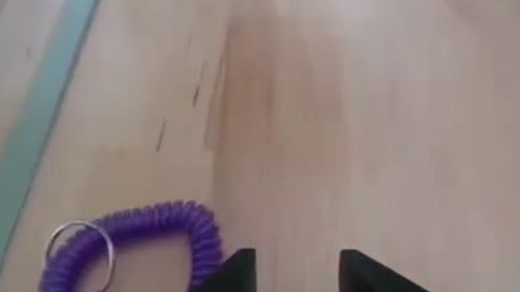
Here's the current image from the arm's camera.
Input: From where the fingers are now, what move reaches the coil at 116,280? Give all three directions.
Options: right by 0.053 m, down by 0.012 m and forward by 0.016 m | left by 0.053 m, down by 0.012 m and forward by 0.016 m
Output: left by 0.053 m, down by 0.012 m and forward by 0.016 m
